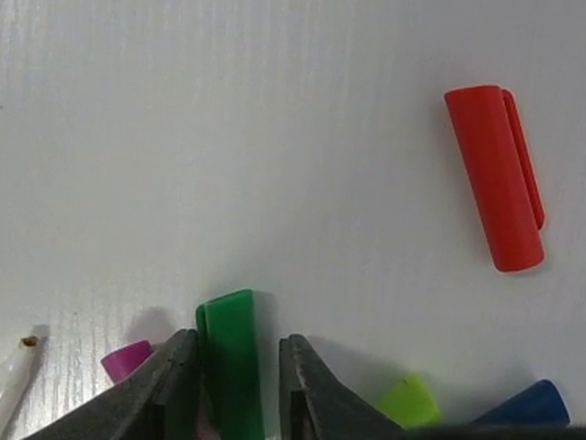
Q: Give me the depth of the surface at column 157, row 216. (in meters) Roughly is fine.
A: 0.15
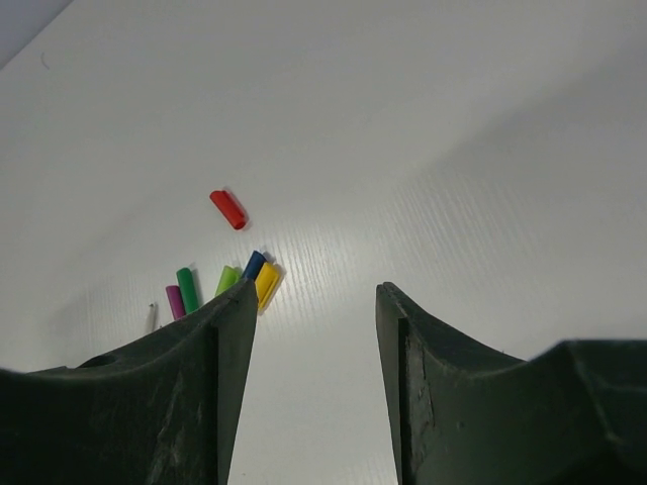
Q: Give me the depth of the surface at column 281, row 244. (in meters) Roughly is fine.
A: 0.31
